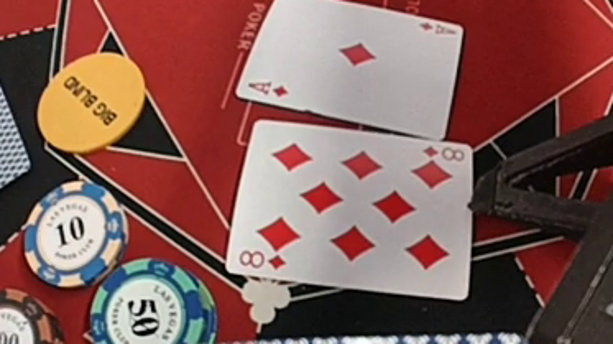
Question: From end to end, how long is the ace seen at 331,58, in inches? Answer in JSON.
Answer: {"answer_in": 3.4}

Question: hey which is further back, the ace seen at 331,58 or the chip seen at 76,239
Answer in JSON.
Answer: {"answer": "ace"}

